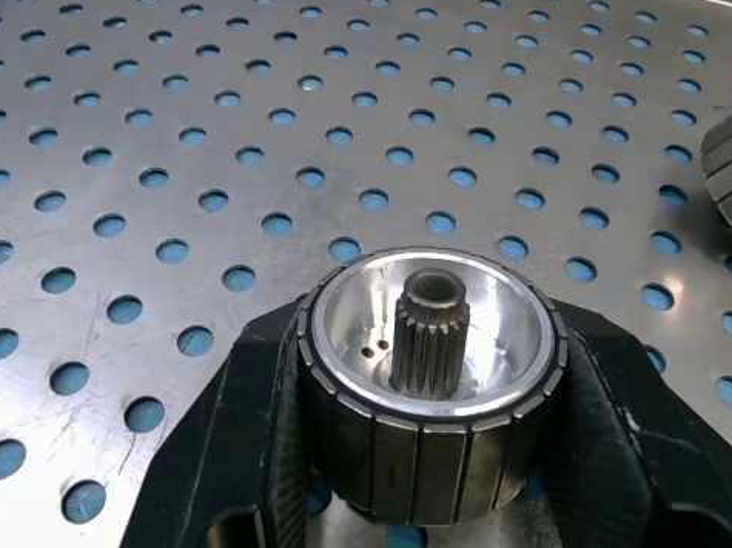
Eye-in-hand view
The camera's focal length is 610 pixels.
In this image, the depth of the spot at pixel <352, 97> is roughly 0.16 m.
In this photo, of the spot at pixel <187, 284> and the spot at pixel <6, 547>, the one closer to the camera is the spot at pixel <6, 547>.
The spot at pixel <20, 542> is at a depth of 0.09 m.
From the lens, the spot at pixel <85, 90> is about 0.15 m away.
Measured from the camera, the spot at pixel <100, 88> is 0.15 m away.
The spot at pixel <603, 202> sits 0.14 m from the camera.
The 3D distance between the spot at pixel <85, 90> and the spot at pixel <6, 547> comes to 0.11 m.
